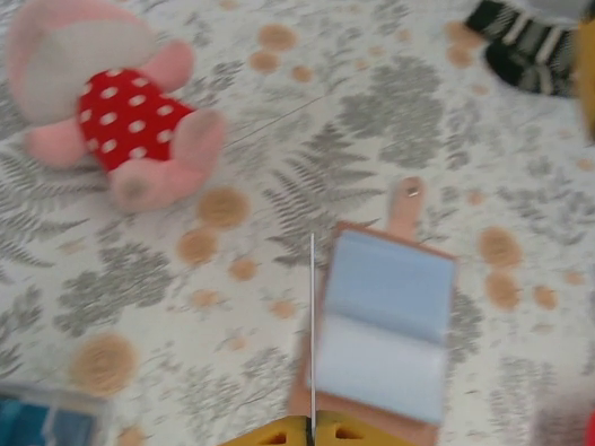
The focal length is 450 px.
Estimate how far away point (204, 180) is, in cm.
34.1
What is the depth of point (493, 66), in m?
0.49
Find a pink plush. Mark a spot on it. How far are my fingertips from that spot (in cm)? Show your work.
Where the fingertips would meet: pixel (311, 436), depth ≈ 9.3 cm
Pink plush: pixel (93, 78), depth ≈ 31.1 cm
Forward = object depth - fingertip depth = 31.1 - 9.3 = 21.8 cm
Right of the fingertips ≈ -14.9 cm
Down from the fingertips ≈ -17.1 cm
Total distance = sqrt(forward^2 + right^2 + down^2) = sqrt(21.8^2 + (-14.9)^2 + (-17.1)^2) = 31.5 cm
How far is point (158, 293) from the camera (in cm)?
31.9
